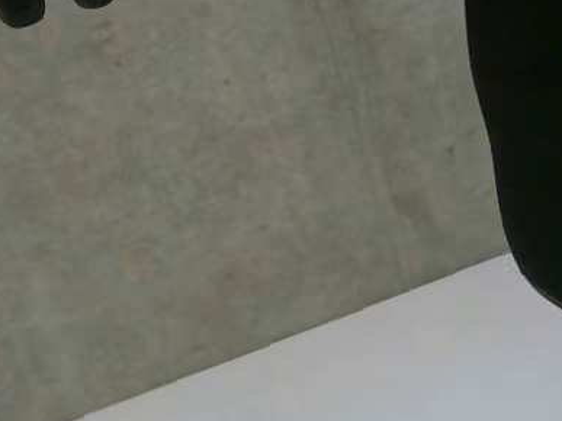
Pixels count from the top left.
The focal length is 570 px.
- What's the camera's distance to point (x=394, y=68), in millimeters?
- 677 mm
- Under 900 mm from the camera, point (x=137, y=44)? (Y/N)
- Y
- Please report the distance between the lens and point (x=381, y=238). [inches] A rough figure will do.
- 28 in
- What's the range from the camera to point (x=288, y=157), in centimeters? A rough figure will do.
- 67 cm
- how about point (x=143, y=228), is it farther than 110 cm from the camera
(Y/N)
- N
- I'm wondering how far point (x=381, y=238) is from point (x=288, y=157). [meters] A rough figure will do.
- 0.16 m
